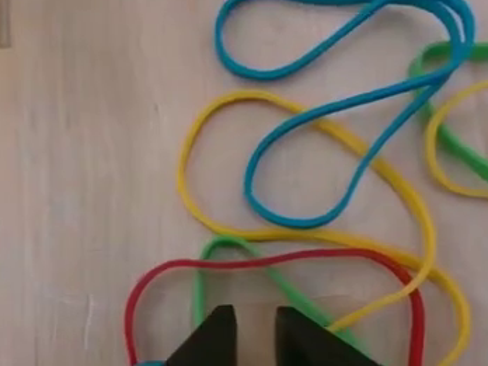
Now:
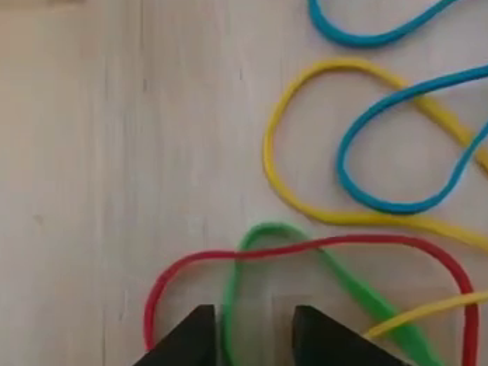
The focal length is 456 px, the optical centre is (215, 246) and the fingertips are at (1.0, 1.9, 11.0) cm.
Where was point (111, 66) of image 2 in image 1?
[36, 105]
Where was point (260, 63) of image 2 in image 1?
[172, 98]
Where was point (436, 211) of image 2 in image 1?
[335, 223]
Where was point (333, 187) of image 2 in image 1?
[241, 206]
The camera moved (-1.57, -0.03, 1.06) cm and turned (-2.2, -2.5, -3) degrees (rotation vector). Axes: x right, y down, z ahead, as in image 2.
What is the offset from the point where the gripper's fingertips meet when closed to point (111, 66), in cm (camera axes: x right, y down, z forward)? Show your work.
Same point in image 1: (36, 105)
Lens distortion: small
Corrected for the turn = (36, 105) rotated by (2.2, 2.5, 3) degrees = (64, 79)
Disparity in x = 64 − 111 = -47 px
Pixels from centre = 64 − 215 = -151 px
Depth = (focal length × move right − pixels from centre × move ahead) ÷ disparity = (456 × (-1.57) − (-151) × 1.06) ÷ (-47) = (-715.92 − (-160.06)) ÷ (-47) = -555.86 ÷ (-47) = 11.8 cm
Right of the camera = (x − centre x) × depth ÷ focal length = (111 − 215) × 11.8 ÷ 456 = -2.7 cm
Down from the camera = (y − centre y) × depth ÷ focal length = (66 − 246) × 11.8 ÷ 456 = -4.7 cm
From the fingertips = (right, down, depth) − fingertips = (-2.7, -4.7, 11.8) − (1.0, 1.9, 11.0) = (-3.7, -6.6, 0.8) cm
Between the fingers? no
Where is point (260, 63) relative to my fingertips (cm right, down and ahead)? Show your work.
Same point in image 1: (172, 98)
Lens distortion: small
Corrected for the turn = (172, 98) rotated by (2.2, 2.5, 3) degrees = (200, 77)
Disparity in x = 200 − 260 = -60 px
Pixels from centre = 200 − 215 = -15 px
Depth = (focal length × move right − pixels from centre × move ahead) ÷ disparity = (456 × (-1.57) − (-15) × 1.06) ÷ (-60) = (-715.92 − (-15.9)) ÷ (-60) = -700.02 ÷ (-60) = 11.7 cm
Right of the camera = (x − centre x) × depth ÷ focal length = (260 − 215) × 11.7 ÷ 456 = 1.2 cm
Down from the camera = (y − centre y) × depth ÷ focal length = (63 − 246) × 11.7 ÷ 456 = -4.7 cm
From the fingertips = (right, down, depth) − fingertips = (1.2, -4.7, 11.7) − (1.0, 1.9, 11.0) = (0.2, -6.6, 0.7) cm
Between the fingers? no
